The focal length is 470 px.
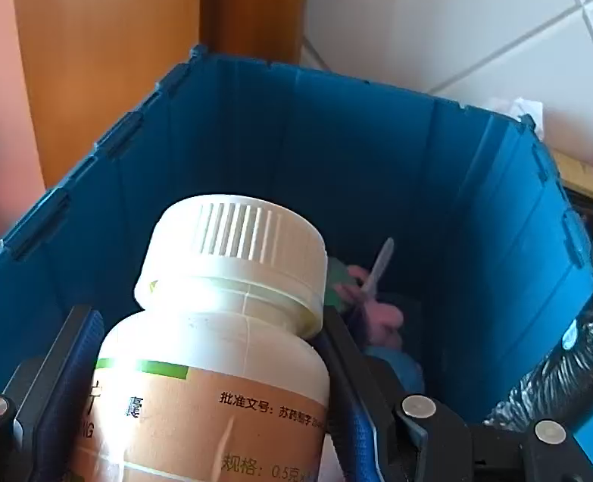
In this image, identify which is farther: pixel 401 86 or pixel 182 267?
pixel 401 86

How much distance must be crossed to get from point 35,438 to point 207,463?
0.030 m

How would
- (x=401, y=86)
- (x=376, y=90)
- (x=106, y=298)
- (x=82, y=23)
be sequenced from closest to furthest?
(x=106, y=298) → (x=376, y=90) → (x=82, y=23) → (x=401, y=86)

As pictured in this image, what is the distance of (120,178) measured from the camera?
13.57 inches

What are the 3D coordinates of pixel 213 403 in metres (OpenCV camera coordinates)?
(-0.013, 0.028, 0.076)

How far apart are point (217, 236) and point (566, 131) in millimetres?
790

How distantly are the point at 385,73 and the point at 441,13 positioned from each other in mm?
135

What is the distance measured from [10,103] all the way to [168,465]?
3.457 ft

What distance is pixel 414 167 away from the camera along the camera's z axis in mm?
559

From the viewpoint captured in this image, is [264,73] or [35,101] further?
[35,101]

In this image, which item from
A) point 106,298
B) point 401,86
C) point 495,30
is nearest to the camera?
point 106,298

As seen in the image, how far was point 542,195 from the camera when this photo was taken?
0.402m

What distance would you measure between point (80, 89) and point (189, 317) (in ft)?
2.178

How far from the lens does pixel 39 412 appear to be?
7.1cm

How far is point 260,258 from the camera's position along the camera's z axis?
95 mm

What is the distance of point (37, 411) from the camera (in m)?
0.071

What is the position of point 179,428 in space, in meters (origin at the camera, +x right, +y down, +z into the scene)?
(-0.019, 0.033, 0.074)

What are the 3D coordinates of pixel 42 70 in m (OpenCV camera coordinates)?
(-0.387, -0.263, 0.608)

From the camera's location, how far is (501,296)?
1.430 ft

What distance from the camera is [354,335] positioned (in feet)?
1.610

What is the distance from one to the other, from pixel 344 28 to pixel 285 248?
2.133 ft

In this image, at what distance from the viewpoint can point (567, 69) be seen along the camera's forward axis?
0.625 metres

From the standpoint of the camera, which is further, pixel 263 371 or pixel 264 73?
pixel 264 73
